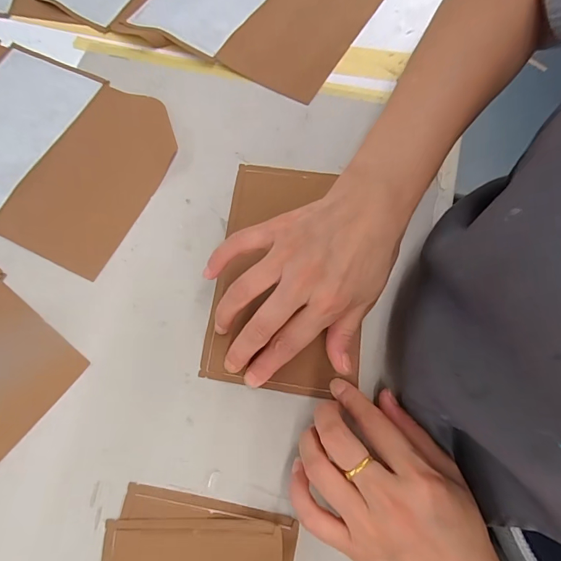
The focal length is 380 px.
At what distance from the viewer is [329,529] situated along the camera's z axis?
0.217m

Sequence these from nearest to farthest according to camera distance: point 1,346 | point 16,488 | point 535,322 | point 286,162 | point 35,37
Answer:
point 535,322, point 16,488, point 1,346, point 286,162, point 35,37

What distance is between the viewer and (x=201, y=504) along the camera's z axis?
9.68 inches

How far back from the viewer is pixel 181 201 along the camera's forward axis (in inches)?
12.99

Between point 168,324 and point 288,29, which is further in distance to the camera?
point 288,29

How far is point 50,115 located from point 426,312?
0.372 meters

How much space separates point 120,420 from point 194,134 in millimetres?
253

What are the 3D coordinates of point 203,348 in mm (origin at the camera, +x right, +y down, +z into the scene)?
(-59, 51, 283)

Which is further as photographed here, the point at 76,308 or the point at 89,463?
the point at 76,308

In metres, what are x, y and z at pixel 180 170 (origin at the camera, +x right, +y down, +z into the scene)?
(-0.092, -0.098, 0.339)

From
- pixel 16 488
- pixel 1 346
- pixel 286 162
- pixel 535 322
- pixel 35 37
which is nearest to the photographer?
pixel 535 322

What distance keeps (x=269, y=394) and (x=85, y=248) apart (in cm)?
19.5

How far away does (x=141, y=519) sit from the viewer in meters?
0.239

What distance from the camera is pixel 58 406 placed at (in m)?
0.261

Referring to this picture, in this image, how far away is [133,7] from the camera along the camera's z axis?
0.401 metres

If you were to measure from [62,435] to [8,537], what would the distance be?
0.225 ft

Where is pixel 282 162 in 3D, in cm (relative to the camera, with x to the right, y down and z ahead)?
(-0.1, -10.5, 34.9)

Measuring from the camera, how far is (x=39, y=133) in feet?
1.120

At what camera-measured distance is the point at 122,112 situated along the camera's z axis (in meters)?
0.357

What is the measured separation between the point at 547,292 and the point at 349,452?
126mm

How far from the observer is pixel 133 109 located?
1.174 ft

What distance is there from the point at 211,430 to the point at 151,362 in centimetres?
6.7

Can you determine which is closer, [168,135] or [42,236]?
[42,236]
